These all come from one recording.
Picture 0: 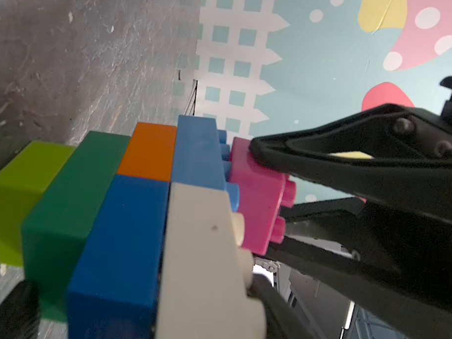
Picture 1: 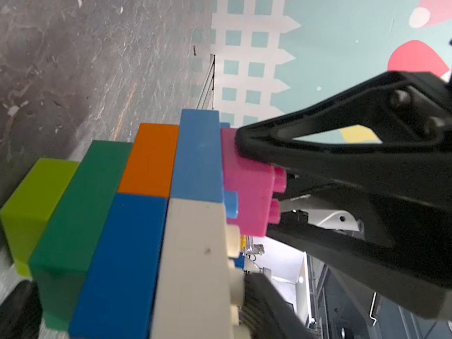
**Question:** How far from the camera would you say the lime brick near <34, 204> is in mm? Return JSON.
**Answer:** {"estimate_mm": 110}

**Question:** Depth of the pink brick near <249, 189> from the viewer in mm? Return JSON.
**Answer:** {"estimate_mm": 154}

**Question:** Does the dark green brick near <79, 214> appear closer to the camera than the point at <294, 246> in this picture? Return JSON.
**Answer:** {"estimate": true}

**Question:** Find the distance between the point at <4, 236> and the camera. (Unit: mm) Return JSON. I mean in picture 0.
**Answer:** {"estimate_mm": 104}

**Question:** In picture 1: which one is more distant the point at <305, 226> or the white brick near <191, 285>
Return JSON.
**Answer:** {"estimate": "point at <305, 226>"}

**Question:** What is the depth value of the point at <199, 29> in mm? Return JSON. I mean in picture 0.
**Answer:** {"estimate_mm": 608}

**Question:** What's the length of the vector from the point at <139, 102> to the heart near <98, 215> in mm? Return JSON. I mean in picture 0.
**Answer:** {"estimate_mm": 186}

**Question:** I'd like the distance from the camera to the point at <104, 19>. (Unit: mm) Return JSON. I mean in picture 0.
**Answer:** {"estimate_mm": 165}

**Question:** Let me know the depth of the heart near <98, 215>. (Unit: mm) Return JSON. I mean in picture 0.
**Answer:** {"estimate_mm": 103}

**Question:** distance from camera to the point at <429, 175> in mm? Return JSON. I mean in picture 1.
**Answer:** {"estimate_mm": 134}

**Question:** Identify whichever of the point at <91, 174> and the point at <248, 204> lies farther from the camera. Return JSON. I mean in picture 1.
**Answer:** {"estimate": "point at <248, 204>"}

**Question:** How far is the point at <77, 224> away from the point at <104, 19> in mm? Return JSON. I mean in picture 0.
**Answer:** {"estimate_mm": 118}

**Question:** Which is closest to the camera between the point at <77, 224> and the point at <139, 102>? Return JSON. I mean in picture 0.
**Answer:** {"estimate": "point at <77, 224>"}

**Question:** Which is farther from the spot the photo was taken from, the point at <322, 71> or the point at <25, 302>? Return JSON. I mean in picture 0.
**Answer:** {"estimate": "point at <322, 71>"}

